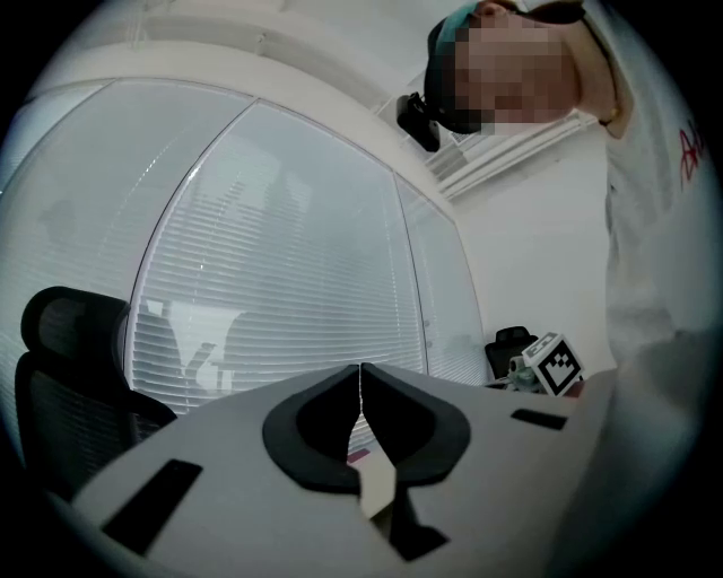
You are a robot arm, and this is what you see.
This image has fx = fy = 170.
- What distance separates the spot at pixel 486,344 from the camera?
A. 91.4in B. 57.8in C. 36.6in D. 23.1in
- B
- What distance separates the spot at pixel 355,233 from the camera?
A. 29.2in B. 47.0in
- A
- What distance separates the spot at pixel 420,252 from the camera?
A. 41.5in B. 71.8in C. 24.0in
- A
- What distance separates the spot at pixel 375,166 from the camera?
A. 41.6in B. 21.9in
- A
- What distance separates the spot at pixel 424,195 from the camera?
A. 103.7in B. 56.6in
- B
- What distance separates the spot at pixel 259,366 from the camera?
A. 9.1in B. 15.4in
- B
